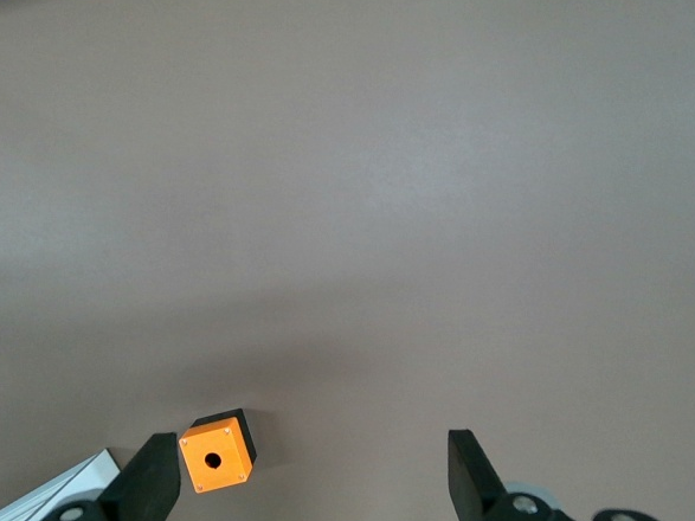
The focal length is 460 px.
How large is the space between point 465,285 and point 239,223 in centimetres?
31.9

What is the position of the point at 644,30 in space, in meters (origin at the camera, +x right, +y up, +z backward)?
(0.378, 0.293, -0.587)

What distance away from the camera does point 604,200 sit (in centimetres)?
60.7

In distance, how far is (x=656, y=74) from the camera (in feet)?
1.939

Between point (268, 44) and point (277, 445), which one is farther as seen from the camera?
point (277, 445)

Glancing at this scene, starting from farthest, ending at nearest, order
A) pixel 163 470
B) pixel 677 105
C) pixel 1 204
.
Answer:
pixel 1 204 > pixel 677 105 > pixel 163 470

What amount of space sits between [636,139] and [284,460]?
648 millimetres

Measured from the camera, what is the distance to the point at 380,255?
0.622 meters

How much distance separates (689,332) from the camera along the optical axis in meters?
0.618

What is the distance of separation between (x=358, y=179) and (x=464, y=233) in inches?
6.30

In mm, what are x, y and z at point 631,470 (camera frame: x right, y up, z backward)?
(401, -297, -637)

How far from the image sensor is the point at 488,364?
24.83 inches

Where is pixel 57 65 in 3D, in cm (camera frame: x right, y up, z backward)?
(-39.1, 26.2, -61.4)

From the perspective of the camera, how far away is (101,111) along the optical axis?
617mm

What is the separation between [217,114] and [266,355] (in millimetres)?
335

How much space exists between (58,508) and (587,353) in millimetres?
656

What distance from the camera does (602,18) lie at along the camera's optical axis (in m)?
0.587

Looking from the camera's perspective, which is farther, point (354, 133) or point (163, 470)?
point (354, 133)

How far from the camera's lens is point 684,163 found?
599mm

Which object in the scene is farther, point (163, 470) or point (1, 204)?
point (1, 204)

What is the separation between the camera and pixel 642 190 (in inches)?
23.77

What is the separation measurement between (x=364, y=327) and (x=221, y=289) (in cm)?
20.3

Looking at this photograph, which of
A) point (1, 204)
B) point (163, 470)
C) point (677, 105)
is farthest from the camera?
point (1, 204)
